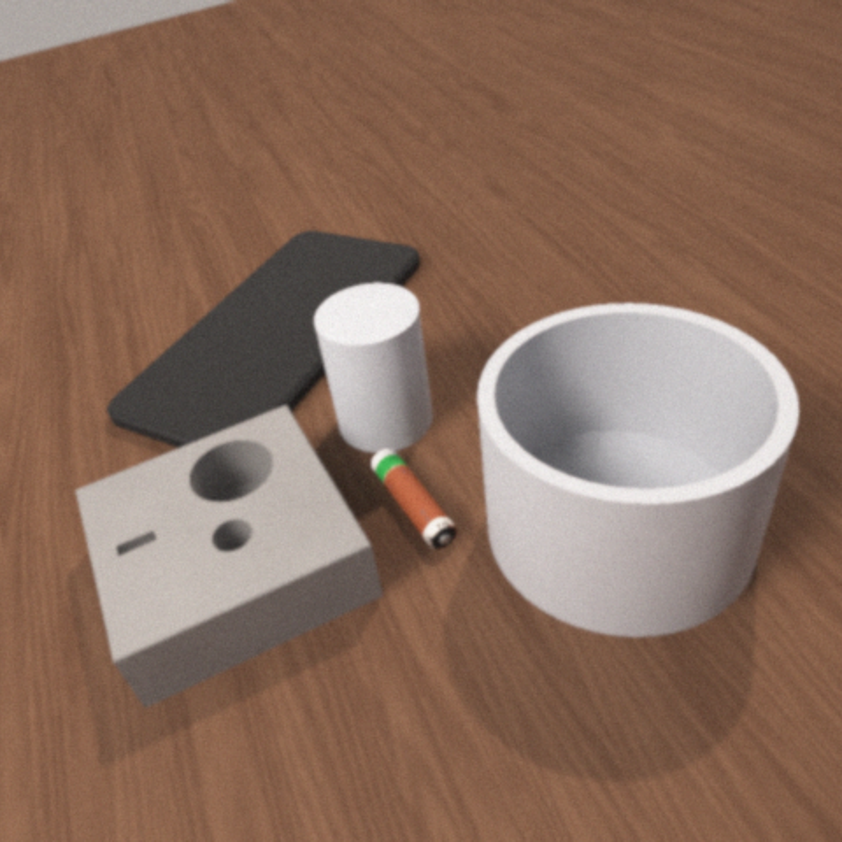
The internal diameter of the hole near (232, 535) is 1.3 cm.
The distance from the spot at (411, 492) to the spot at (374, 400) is 3.7 cm.
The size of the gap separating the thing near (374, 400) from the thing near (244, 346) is 2.0 cm.
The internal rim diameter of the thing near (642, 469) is 7.5 cm.
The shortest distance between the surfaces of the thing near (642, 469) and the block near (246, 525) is 3.8 cm.
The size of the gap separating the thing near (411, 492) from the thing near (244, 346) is 5.0 cm.
